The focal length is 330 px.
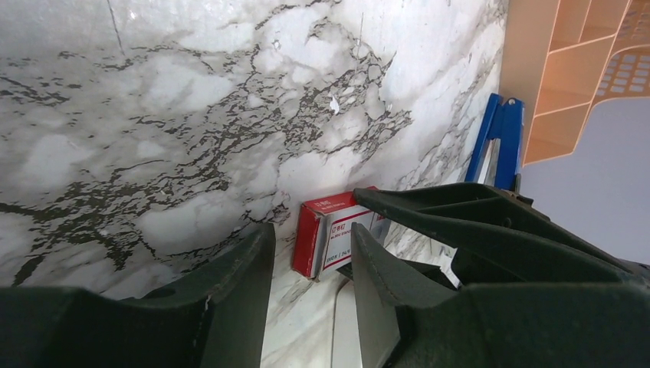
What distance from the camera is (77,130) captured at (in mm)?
84

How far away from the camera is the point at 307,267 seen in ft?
0.55

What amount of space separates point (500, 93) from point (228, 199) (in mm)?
375

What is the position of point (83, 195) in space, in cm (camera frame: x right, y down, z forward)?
(-6.7, 0.2, 9.0)

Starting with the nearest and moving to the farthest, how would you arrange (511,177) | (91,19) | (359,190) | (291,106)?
1. (91,19)
2. (291,106)
3. (359,190)
4. (511,177)

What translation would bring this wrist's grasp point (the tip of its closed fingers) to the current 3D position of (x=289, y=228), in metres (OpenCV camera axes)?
(-0.012, 0.001, 0.015)

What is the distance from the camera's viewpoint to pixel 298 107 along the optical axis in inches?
5.65

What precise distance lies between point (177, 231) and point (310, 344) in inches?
5.65

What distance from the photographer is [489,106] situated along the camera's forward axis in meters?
0.37

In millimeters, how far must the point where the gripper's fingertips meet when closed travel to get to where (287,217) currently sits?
18

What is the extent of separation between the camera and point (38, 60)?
0.07 metres

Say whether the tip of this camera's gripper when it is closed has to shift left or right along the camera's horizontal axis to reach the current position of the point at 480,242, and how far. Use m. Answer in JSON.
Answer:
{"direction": "right", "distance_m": 0.076}

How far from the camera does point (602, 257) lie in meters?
0.13

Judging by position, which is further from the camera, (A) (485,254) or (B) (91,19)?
(A) (485,254)

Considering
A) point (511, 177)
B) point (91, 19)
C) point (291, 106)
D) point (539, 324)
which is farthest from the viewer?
point (511, 177)

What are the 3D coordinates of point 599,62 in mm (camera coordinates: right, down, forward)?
(298, -138, 361)

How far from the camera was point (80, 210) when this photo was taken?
91mm

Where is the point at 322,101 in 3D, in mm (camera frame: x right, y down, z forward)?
(-3, -40, 154)

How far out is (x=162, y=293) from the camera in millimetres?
73

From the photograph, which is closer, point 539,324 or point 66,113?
point 539,324

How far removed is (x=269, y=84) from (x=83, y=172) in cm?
6.8

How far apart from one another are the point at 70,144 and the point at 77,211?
0.062 feet

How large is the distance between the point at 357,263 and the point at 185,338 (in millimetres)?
70

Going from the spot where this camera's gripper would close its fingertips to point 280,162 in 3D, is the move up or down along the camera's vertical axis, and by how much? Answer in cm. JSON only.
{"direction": "up", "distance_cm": 3.0}

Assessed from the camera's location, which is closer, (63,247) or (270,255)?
(63,247)

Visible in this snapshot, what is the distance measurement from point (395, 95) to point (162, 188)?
14.7cm

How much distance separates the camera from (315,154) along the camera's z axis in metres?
0.16
